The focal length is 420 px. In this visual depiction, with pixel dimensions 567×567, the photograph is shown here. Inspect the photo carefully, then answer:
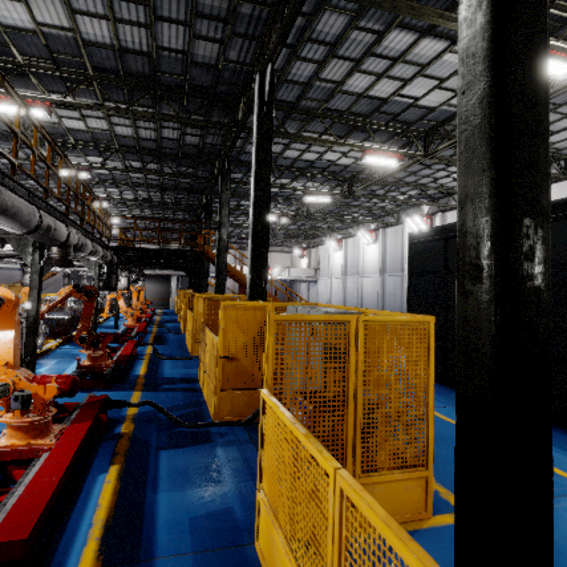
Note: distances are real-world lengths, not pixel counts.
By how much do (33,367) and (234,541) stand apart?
258 inches

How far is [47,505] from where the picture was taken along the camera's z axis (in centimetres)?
390

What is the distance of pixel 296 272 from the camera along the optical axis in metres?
50.3

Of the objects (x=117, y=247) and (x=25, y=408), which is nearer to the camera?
(x=25, y=408)

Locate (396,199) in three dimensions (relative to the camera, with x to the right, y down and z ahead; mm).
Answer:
(6825, -5077, 24814)

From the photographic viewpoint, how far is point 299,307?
25.2 ft

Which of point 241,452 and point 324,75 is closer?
point 241,452

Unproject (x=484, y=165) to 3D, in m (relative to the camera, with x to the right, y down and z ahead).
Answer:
(1.31, -0.77, 2.64)

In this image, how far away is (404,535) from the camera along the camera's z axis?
1793 mm

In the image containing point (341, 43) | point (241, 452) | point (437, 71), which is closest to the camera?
point (241, 452)

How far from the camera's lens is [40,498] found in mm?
3961

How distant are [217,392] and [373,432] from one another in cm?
402

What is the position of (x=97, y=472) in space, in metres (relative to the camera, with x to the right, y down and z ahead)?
(-2.45, 2.49, 5.98)

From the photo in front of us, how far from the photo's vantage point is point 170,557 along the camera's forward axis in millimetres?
4155

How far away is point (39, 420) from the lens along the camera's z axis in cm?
570

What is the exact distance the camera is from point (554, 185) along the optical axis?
63.4 feet

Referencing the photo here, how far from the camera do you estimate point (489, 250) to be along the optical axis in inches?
102

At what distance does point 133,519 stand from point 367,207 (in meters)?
30.1

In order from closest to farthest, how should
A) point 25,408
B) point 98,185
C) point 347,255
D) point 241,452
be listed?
point 25,408
point 241,452
point 98,185
point 347,255

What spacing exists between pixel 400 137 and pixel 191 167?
478 inches

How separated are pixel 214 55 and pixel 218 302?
7.10 meters

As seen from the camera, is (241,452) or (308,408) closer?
(308,408)

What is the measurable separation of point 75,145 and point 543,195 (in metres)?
22.0
